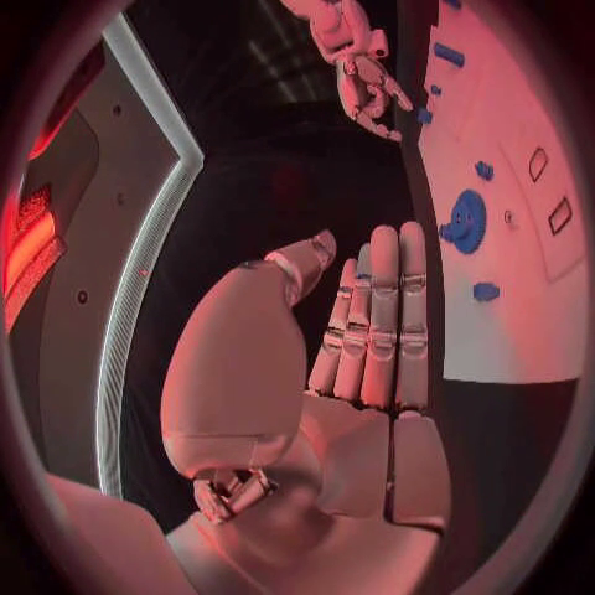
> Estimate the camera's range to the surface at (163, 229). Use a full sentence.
Looking through the camera, the surface at (163, 229) is about 1.038 m away.
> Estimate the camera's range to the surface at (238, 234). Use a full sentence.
Looking through the camera, the surface at (238, 234) is about 0.888 m away.
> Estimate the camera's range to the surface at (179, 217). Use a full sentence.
Looking through the camera, the surface at (179, 217) is about 1.105 m away.
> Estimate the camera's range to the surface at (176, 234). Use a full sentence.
Looking through the camera, the surface at (176, 234) is about 1.046 m away.
